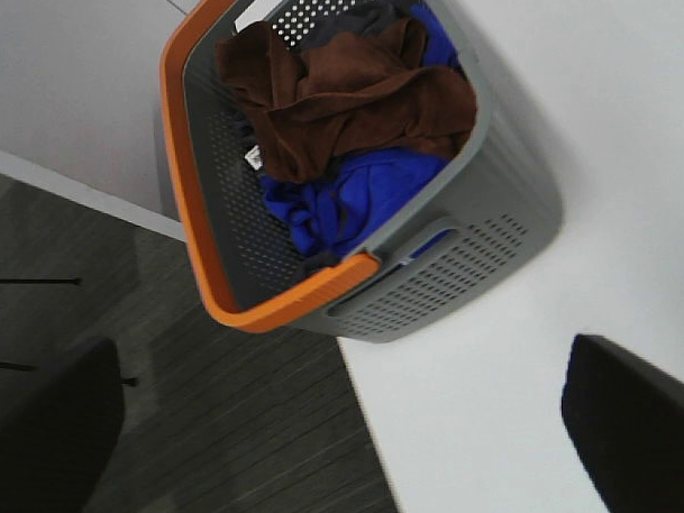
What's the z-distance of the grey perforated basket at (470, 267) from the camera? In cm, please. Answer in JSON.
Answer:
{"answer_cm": 44.1}
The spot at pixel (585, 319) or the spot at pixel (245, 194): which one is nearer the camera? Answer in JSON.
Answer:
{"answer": "spot at pixel (585, 319)"}
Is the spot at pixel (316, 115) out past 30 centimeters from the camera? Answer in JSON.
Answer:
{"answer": true}
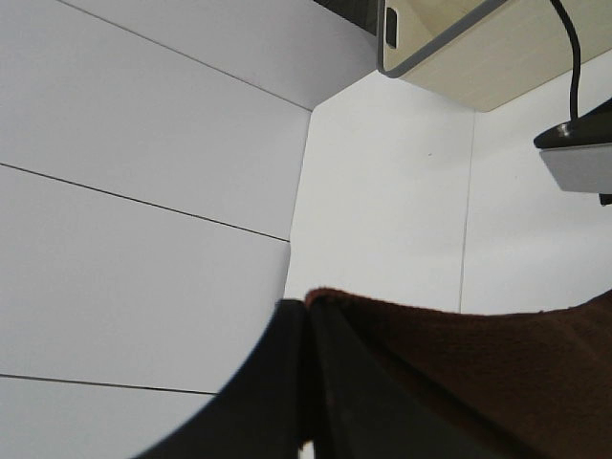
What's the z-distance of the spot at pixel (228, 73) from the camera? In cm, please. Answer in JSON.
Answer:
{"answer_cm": 118.1}
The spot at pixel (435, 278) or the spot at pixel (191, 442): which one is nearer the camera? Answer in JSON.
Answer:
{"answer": "spot at pixel (191, 442)"}
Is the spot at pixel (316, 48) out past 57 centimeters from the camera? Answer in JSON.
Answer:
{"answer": true}
